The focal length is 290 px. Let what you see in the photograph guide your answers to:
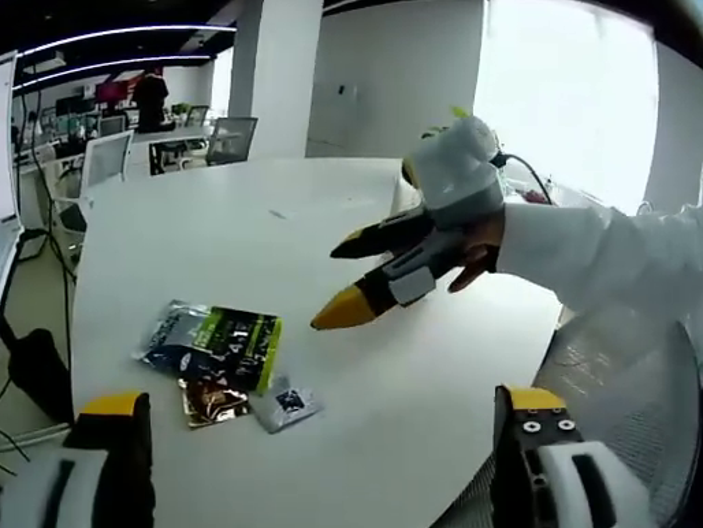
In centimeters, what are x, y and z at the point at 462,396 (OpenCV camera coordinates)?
(12.8, 14.7, 28.3)

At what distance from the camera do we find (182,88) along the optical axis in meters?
4.36

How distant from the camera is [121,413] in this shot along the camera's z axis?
0.214 feet

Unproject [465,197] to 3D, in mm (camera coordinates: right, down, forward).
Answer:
(84, -48, 197)

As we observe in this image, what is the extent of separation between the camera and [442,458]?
215 millimetres

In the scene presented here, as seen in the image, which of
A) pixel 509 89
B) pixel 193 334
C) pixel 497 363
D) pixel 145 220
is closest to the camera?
pixel 193 334

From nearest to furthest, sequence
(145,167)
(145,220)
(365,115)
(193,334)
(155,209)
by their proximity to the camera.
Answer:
(193,334) < (145,220) < (155,209) < (145,167) < (365,115)

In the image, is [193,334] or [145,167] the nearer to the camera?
[193,334]

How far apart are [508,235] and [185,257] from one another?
1.532 feet

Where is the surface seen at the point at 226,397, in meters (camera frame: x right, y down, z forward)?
(-0.118, 0.130, 0.238)

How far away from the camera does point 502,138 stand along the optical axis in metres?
2.22

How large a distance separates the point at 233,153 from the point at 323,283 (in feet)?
6.70

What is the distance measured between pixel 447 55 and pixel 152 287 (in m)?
3.09

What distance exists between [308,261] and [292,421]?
0.948 feet

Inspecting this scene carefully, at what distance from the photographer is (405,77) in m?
2.59

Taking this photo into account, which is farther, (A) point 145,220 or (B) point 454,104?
(B) point 454,104

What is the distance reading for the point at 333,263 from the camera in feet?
1.60

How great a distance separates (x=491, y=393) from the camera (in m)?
0.29

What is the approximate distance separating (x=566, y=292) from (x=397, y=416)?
197 millimetres

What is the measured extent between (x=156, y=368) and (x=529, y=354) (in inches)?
18.88

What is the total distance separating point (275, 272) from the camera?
43.8 cm

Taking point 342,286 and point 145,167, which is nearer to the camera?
point 342,286

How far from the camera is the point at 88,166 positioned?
3.208ft
